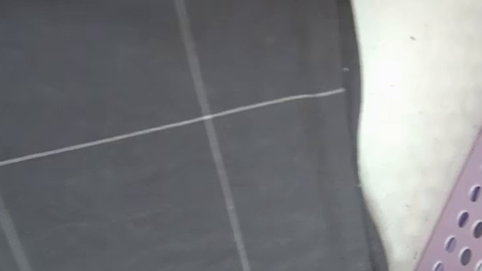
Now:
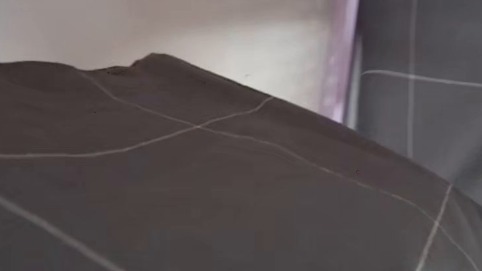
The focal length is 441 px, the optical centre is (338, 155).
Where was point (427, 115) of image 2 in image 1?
out of view
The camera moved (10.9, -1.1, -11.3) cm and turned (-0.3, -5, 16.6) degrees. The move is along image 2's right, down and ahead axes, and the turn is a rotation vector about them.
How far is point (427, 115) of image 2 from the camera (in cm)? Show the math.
Same point in image 1: out of view, so can't triangulate
Depth ~ 33.7 cm
